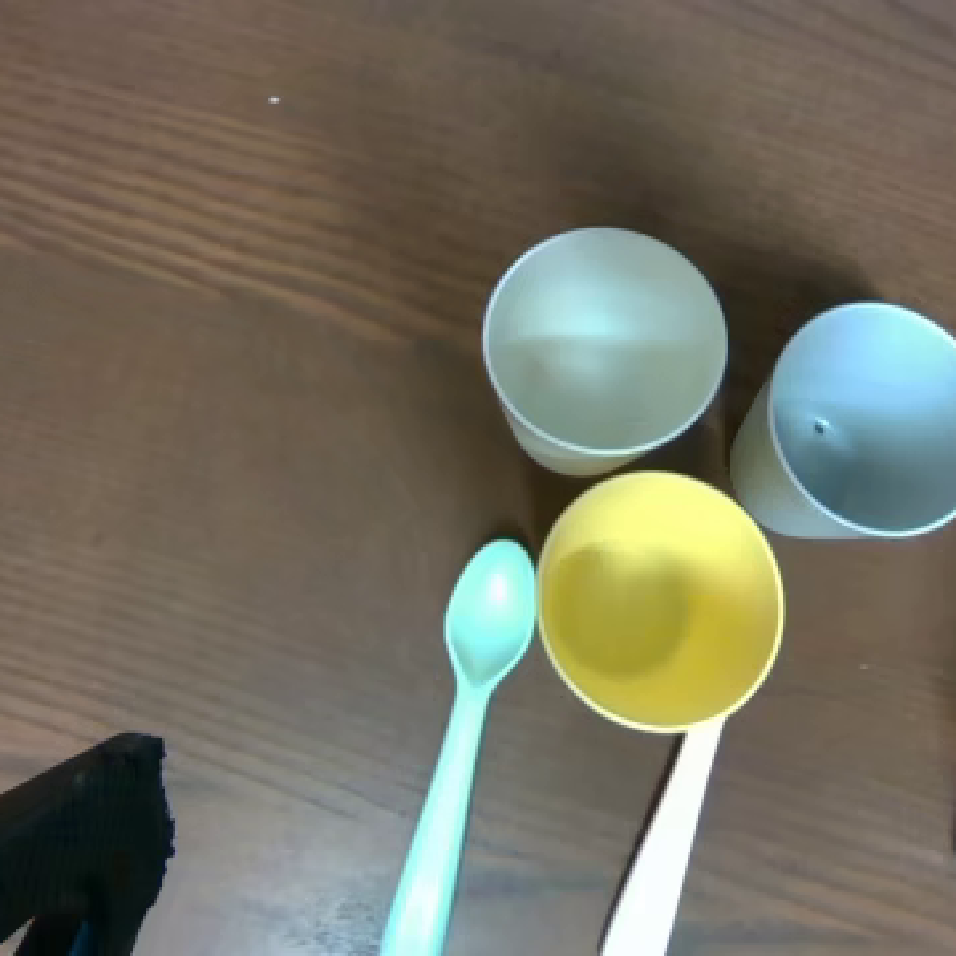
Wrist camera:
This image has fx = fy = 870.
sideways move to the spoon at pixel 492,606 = left by 1.1 inches
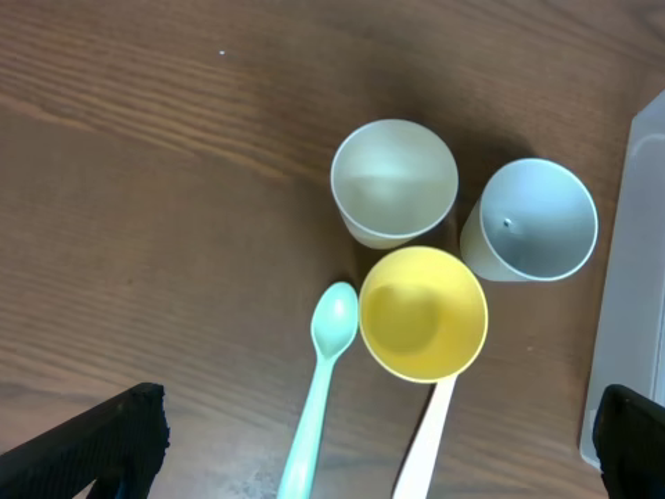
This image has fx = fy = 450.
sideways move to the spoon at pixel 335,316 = left by 1.1 inches
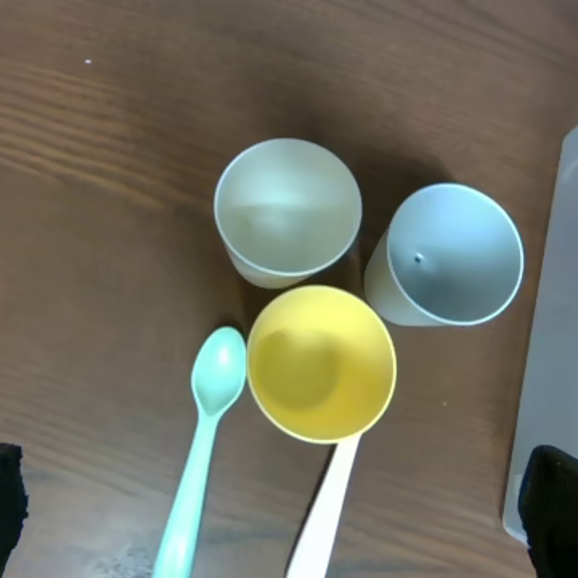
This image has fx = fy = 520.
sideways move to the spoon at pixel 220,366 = left by 1.1 inches
